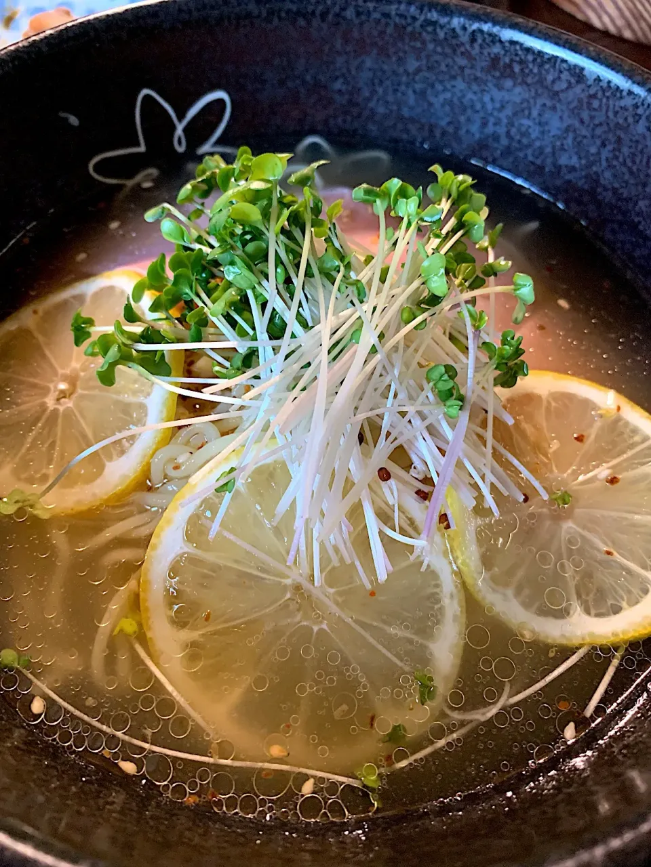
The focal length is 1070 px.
The true width of the lemon slice near column 291, row 629 is 2 inches.
